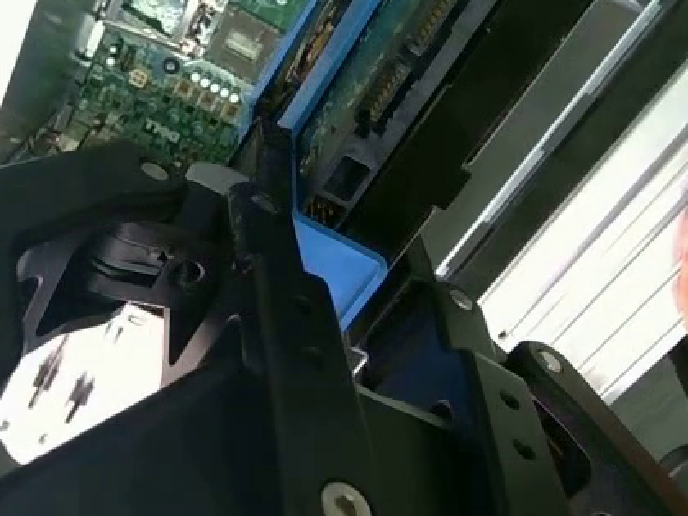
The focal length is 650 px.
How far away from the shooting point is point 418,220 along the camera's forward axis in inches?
5.52

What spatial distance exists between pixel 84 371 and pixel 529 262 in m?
0.408

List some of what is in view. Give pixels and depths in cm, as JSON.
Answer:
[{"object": "slatted table", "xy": [616, 212], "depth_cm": 53.0}]

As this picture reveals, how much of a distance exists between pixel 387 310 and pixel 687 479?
78.7 centimetres

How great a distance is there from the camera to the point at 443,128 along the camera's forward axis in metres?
0.130

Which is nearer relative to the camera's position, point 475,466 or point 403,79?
point 475,466

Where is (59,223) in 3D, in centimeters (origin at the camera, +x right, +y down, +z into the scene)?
(-4.0, -0.5, 8.8)

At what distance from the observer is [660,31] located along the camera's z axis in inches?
10.98

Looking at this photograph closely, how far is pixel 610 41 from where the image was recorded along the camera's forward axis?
11.68 inches

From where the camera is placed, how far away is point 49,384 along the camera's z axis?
0.591m

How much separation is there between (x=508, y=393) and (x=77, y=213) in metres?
0.069

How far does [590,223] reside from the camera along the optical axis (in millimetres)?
535

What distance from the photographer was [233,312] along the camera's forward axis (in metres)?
0.096

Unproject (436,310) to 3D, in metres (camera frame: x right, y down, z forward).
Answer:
(0.017, 0.010, 0.124)

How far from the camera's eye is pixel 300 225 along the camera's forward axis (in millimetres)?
122

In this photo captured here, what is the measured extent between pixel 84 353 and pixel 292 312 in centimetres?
54.1

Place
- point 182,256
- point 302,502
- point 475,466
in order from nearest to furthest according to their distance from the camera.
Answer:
point 302,502 < point 475,466 < point 182,256

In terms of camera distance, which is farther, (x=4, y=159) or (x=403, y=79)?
(x=4, y=159)
